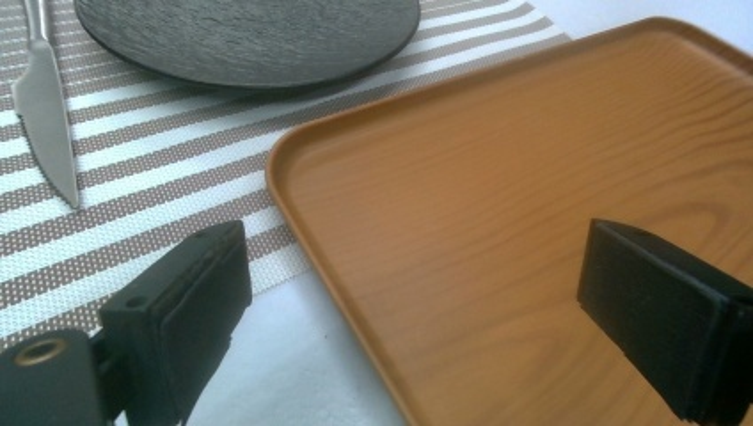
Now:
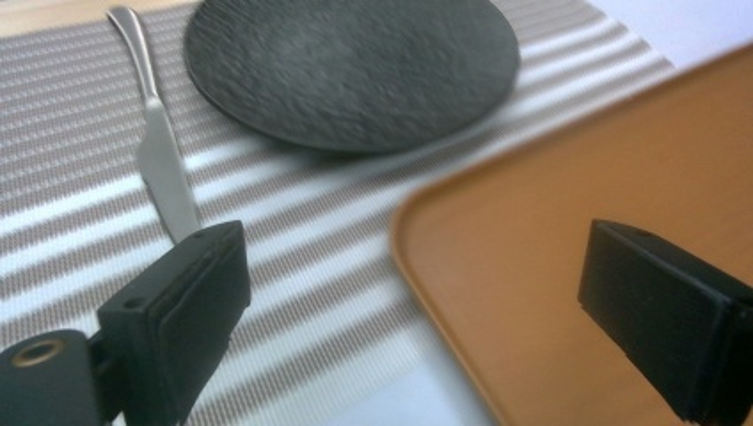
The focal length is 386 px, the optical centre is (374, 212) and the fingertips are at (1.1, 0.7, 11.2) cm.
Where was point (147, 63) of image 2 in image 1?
[40, 7]
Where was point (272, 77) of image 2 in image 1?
[171, 26]
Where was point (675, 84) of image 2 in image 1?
[567, 52]
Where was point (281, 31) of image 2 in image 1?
out of view
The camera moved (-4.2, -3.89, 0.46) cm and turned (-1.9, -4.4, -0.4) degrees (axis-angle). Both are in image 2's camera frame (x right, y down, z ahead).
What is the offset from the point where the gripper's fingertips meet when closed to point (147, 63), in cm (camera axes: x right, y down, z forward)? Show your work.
In image 1: (40, 7)
Lens distortion: small
With the camera's turn undone = (40, 7) rotated by (1.9, 4.4, 0.4) degrees = (85, 1)
Disparity in x = 85 − 147 = -62 px
Pixels from centre = 85 − 374 = -289 px
Depth = (focal length × move right − pixels from centre × move ahead) ÷ disparity = (386 × (-4.2) − (-289) × 0.46) ÷ (-62) = (-1621.2 − (-132.94)) ÷ (-62) = -1488.26 ÷ (-62) = 24.0 cm
Right of the camera ≈ -14.3 cm
Down from the camera ≈ -9.4 cm
From the fingertips = (right, down, depth) − fingertips = (-14.3, -9.4, 24.0) − (1.1, 0.7, 11.2) = (-15.4, -10.1, 12.8) cm
Is that point where the fingertips would close? no
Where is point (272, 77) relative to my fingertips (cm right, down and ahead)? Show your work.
In image 1: (171, 26)
Lens distortion: small
With the camera's turn undone = (171, 26) rotated by (1.9, 4.4, 0.4) degrees = (206, 16)
Disparity in x = 206 − 272 = -66 px
Pixels from centre = 206 − 374 = -168 px
Depth = (focal length × move right − pixels from centre × move ahead) ÷ disparity = (386 × (-4.2) − (-168) × 0.46) ÷ (-66) = (-1621.2 − (-77.28)) ÷ (-66) = -1543.92 ÷ (-66) = 23.4 cm
Right of the camera = (x − centre x) × depth ÷ focal length = (272 − 374) × 23.4 ÷ 386 = -6.2 cm
Down from the camera = (y − centre y) × depth ÷ focal length = (77 − 212) × 23.4 ÷ 386 = -8.2 cm
From the fingertips = (right, down, depth) − fingertips = (-6.2, -8.2, 23.4) − (1.1, 0.7, 11.2) = (-7.3, -8.9, 12.2) cm
Is that point where the fingertips would close? no
